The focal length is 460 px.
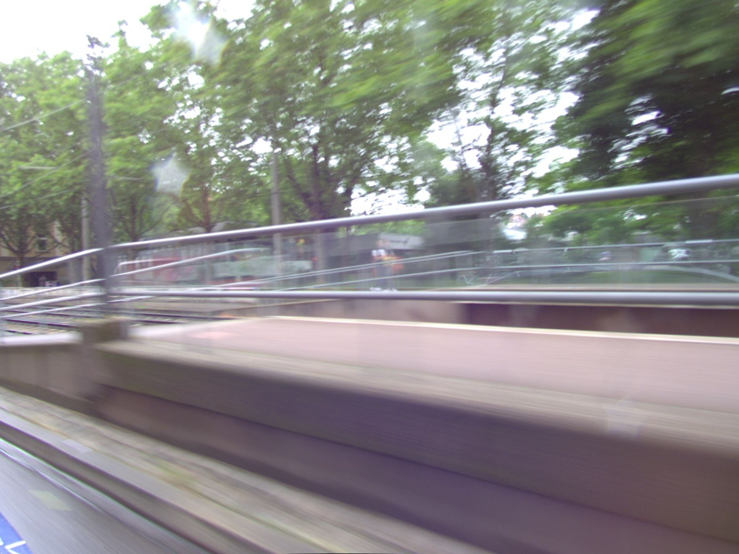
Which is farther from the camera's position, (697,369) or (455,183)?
(455,183)

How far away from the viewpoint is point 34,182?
89.9 feet

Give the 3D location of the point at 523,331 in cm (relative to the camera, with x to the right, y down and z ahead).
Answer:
(364, 125, 1119)

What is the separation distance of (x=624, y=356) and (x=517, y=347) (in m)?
0.73

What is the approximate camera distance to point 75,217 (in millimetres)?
38286

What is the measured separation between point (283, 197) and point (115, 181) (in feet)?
31.7

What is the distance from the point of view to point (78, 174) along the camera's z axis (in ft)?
93.5

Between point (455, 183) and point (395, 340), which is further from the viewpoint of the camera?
point (455, 183)

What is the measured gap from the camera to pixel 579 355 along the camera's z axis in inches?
134

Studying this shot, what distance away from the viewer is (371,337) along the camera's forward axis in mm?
4626

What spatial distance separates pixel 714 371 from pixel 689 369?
12 centimetres

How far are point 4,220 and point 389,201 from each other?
35909mm

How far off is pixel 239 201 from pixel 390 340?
3478cm

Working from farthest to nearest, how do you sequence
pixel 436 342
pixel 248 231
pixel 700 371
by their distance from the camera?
pixel 248 231, pixel 436 342, pixel 700 371

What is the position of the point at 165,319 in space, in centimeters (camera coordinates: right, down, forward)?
(-818, 164, 1803)

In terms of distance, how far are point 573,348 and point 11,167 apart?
4180cm

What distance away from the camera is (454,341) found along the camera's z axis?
4.21 meters

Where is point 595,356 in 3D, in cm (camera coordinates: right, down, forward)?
(159, 54, 336)

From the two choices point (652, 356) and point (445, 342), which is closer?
point (652, 356)

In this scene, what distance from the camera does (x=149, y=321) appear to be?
1763cm

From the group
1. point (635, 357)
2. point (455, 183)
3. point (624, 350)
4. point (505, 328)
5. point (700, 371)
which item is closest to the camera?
point (700, 371)

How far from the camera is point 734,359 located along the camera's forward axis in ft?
10.1

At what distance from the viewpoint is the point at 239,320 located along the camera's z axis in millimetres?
16317
